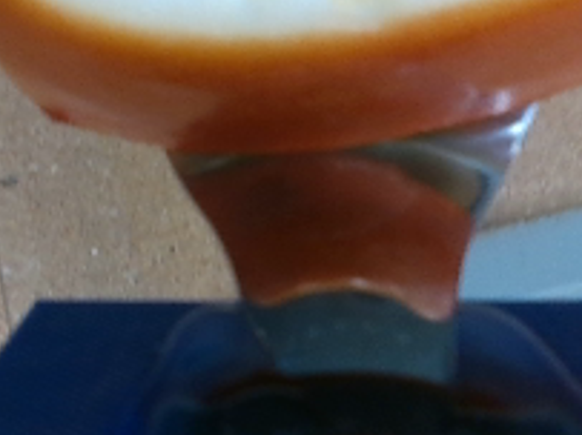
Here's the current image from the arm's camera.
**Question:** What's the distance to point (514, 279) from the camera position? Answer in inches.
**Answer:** 9.9 in.

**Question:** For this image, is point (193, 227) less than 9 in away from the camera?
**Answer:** No

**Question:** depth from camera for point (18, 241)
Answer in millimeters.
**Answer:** Approximately 299 mm.

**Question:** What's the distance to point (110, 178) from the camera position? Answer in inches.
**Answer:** Close to 12.1 in.

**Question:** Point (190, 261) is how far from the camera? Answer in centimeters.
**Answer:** I'd estimate 30.1 cm.

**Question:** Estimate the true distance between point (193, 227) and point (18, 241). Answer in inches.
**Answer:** ~2.4 in

